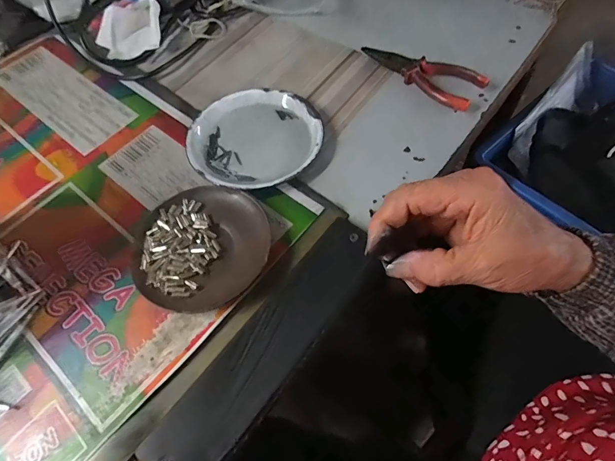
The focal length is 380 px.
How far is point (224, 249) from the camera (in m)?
0.32
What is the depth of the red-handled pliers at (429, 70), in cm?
42.9
